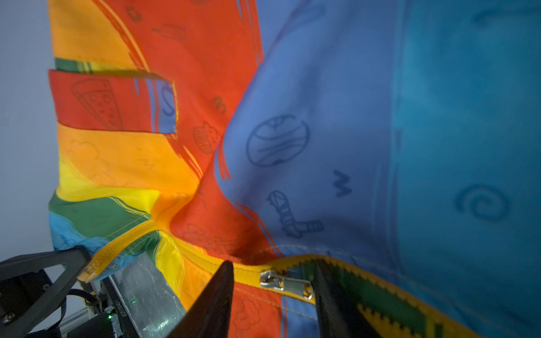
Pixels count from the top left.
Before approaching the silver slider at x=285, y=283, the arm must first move 7 millimeters right and 5 millimeters down.
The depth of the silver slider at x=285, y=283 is 94 millimeters.
